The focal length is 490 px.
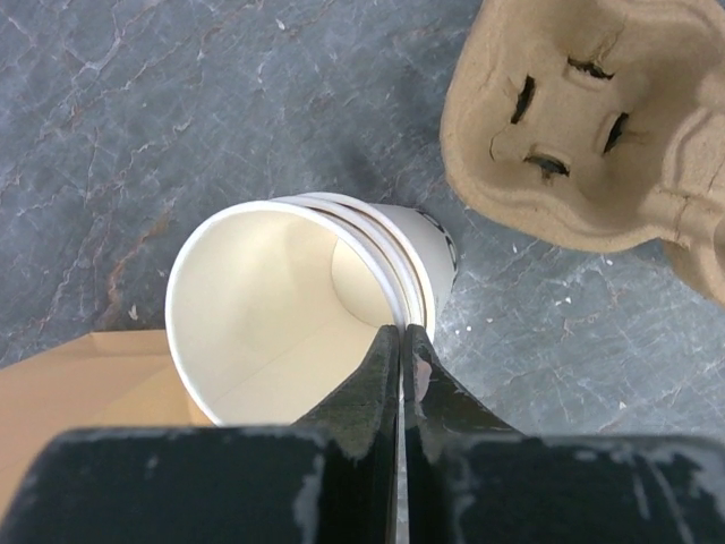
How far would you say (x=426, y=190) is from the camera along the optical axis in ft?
0.93

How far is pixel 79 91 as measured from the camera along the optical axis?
326 mm

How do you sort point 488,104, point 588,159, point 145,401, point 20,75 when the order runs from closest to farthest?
point 488,104 → point 588,159 → point 145,401 → point 20,75

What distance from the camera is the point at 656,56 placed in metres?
0.19

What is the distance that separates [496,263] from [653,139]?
0.368 feet

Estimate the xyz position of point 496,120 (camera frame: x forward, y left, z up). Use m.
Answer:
(0.216, -0.061, 0.068)

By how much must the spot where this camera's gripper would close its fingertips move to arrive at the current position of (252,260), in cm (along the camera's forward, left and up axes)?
(4.8, 5.5, 2.4)

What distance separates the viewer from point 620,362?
0.906 feet

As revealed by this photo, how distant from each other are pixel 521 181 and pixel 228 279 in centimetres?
12.7

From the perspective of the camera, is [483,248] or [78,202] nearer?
[483,248]

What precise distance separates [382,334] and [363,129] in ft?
0.60

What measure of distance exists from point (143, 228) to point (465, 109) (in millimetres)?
237

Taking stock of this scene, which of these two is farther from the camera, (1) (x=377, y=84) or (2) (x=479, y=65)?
(1) (x=377, y=84)

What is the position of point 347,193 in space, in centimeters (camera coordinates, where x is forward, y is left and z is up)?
(29.6, 0.8, 4.7)

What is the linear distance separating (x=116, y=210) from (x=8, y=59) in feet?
0.37

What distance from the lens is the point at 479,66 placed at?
0.610ft

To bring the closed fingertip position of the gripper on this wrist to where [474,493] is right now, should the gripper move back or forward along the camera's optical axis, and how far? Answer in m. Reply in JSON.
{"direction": "back", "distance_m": 0.118}

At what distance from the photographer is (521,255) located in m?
0.28

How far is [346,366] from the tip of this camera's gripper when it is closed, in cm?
7.0

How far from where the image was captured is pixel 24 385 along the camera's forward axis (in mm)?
274

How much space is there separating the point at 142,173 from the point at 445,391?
29.6 centimetres

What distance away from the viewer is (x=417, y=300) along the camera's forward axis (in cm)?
16.8

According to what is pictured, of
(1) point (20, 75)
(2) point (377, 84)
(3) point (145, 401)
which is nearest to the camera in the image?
(3) point (145, 401)

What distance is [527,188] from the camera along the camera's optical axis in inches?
7.76

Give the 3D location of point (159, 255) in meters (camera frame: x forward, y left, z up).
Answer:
(0.338, 0.134, 0.011)

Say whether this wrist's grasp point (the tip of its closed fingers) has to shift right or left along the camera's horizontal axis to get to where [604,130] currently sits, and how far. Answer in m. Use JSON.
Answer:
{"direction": "right", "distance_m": 0.098}

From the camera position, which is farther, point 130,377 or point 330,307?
point 130,377
